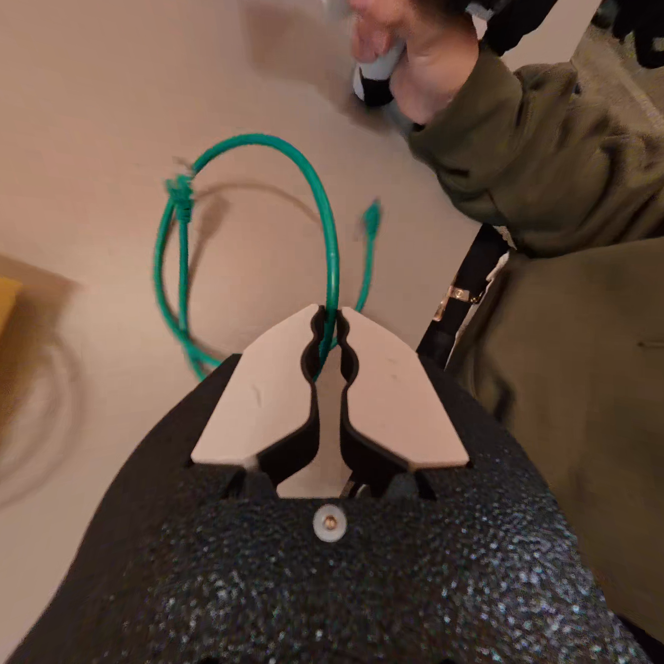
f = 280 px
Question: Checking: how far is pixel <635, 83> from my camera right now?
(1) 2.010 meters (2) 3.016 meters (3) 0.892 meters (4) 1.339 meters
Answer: 4

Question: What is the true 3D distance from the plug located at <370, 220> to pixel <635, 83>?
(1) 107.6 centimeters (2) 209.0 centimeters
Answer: 2

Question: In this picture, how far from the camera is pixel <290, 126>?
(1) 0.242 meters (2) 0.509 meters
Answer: 1

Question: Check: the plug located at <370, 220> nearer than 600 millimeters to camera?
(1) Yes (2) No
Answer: 1

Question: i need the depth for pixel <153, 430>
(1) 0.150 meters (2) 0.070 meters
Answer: 2

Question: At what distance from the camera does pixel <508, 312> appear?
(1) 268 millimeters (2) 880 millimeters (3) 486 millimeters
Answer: 1

